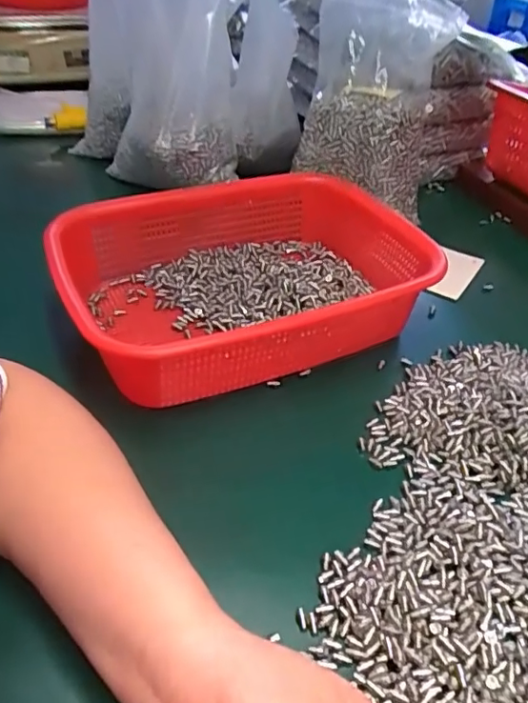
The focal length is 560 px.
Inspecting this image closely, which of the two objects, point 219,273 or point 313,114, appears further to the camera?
point 313,114

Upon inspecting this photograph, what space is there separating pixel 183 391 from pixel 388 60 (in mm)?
425

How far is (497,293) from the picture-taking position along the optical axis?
0.545m

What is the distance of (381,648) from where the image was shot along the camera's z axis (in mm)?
277

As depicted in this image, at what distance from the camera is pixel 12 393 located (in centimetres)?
30.5

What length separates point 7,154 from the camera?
849mm

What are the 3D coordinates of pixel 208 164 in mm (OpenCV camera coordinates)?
(-64, -215, 637)

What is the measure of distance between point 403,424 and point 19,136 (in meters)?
0.751

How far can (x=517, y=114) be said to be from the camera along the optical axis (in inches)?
24.34

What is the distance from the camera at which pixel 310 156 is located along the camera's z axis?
623mm

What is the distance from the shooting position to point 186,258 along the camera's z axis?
53.3cm

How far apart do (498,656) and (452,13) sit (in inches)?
23.17

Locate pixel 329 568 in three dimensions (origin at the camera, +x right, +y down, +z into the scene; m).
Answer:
(0.036, 0.121, 0.310)

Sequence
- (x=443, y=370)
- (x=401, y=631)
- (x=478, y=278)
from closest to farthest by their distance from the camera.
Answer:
(x=401, y=631) → (x=443, y=370) → (x=478, y=278)

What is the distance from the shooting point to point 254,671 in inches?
7.82

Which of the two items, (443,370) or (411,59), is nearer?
(443,370)

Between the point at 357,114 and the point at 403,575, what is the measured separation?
463mm

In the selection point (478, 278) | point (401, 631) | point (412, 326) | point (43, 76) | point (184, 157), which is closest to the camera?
point (401, 631)

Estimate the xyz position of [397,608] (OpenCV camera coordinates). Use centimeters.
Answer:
(7.0, 13.4, 29.1)

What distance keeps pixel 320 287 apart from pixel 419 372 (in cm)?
13.3

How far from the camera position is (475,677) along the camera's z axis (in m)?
0.267

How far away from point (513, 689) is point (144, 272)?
418 mm

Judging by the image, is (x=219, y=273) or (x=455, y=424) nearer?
(x=455, y=424)
